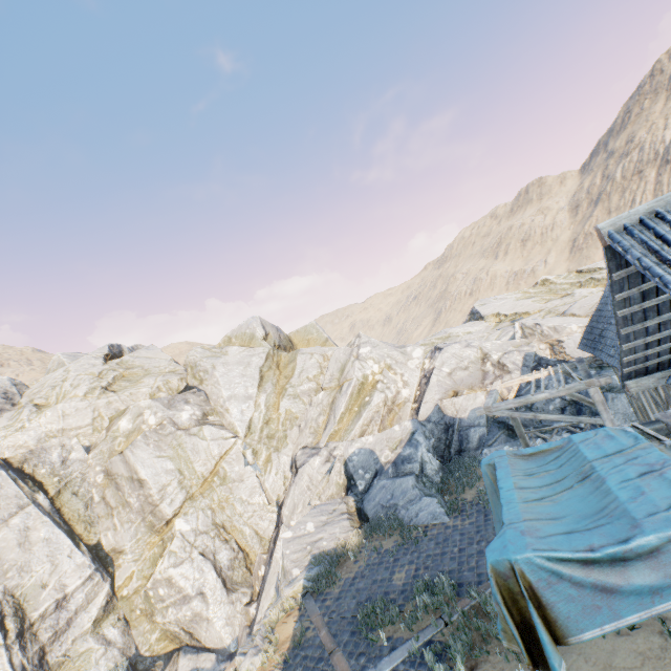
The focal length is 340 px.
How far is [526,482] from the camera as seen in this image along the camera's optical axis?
556cm

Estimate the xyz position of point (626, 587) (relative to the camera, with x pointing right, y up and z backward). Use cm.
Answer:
(314, -272, -362)

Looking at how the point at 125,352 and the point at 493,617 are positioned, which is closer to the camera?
the point at 493,617

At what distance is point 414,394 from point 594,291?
14886mm

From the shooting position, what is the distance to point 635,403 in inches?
388

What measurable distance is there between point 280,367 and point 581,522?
23.1m

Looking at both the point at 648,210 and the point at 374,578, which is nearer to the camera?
the point at 648,210

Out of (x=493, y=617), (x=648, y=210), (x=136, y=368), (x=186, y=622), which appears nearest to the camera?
(x=648, y=210)

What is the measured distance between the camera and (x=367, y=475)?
50.7 feet

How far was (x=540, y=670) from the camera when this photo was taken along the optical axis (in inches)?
163

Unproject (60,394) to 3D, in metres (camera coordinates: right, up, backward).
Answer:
(-19.28, -4.15, -23.50)

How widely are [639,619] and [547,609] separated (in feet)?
2.81

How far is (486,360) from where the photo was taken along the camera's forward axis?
18.6 m

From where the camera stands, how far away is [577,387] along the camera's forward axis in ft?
30.9

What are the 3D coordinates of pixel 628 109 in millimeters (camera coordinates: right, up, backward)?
(67091, 51728, -76812)

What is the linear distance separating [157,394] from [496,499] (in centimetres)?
2468

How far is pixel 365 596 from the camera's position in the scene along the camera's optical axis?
30.0 ft

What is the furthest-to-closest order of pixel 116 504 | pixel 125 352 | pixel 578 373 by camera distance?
pixel 125 352, pixel 116 504, pixel 578 373

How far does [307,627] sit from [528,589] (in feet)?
24.4

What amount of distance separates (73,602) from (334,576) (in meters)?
16.3

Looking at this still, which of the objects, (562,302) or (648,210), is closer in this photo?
(648,210)

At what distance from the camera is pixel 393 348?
21156 millimetres

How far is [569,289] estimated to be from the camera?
989 inches
